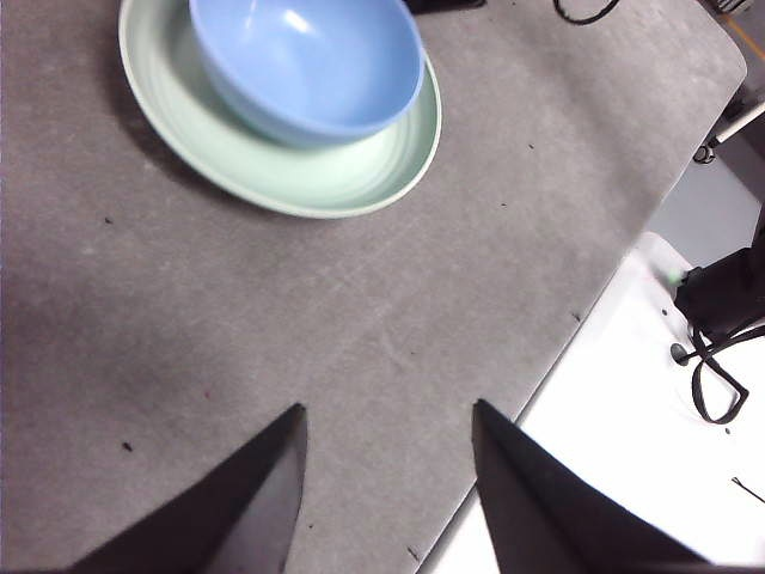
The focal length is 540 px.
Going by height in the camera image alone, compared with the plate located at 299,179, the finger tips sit lower.
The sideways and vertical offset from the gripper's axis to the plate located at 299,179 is 0.062 m left and 0.013 m up.
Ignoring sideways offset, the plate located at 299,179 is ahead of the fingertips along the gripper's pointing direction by 0.254 m.
